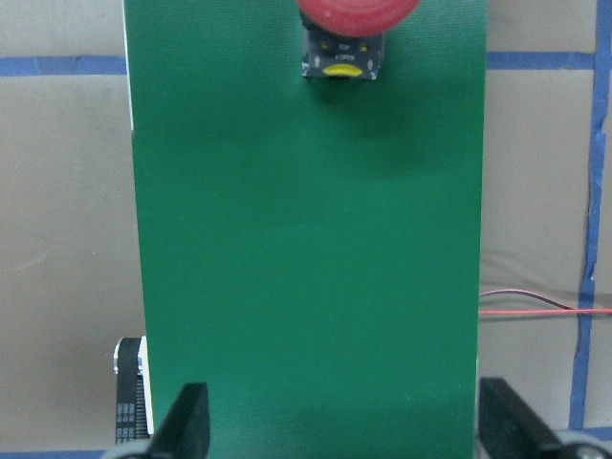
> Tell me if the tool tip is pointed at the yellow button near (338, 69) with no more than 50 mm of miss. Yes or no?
No.
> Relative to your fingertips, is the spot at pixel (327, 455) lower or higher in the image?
Lower.
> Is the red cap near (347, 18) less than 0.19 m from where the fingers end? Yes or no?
Yes.
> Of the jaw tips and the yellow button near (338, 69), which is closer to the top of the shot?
The yellow button near (338, 69).
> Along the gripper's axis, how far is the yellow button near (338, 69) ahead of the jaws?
1.7 cm.
